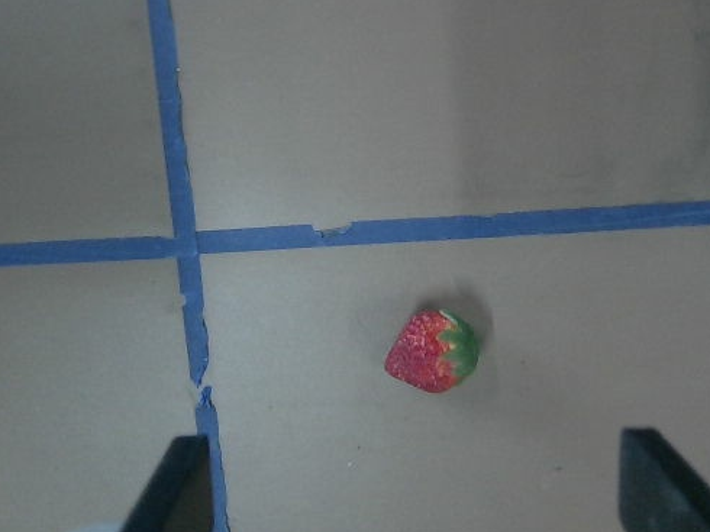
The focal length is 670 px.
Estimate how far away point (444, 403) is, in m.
0.286
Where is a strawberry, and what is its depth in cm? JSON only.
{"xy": [433, 354], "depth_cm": 25.4}
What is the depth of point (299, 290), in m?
0.282
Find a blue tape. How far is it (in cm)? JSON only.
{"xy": [655, 216], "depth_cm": 26.5}
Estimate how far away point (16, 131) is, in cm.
28.0
